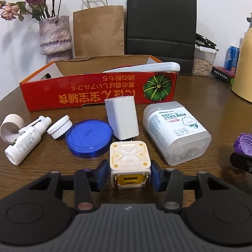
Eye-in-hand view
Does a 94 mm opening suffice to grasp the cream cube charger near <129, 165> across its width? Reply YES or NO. YES.
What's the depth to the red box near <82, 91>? 27.0 cm.
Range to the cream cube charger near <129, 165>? 13.2 cm.
